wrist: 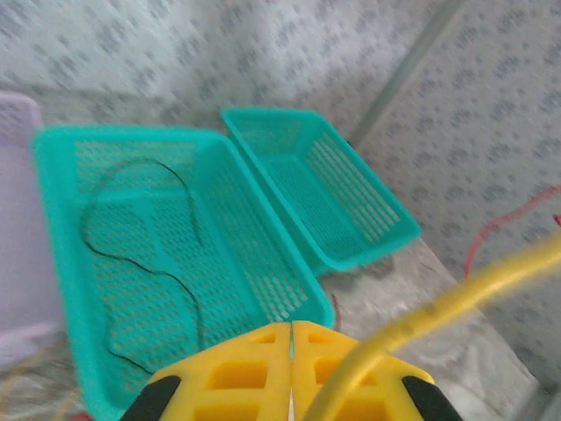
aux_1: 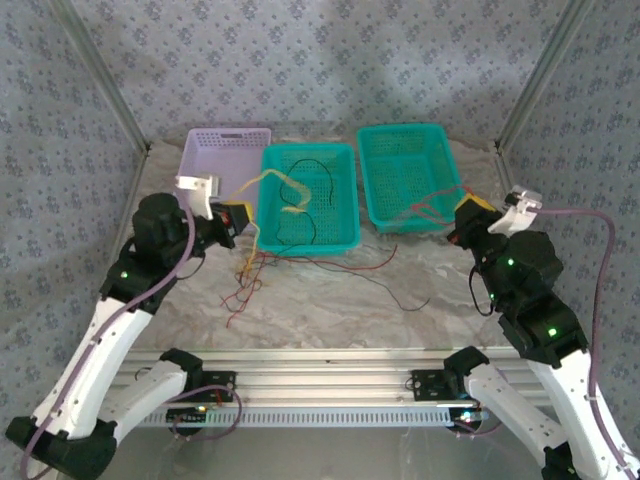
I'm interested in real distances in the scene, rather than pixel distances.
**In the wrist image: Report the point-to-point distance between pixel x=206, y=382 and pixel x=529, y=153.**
About 813 millimeters.

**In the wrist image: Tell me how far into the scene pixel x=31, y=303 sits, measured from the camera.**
About 368 millimeters.

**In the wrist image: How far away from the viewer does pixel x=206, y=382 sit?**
About 62 millimeters.

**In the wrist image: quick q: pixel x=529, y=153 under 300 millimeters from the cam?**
No.

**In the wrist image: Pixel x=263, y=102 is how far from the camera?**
About 734 millimeters.

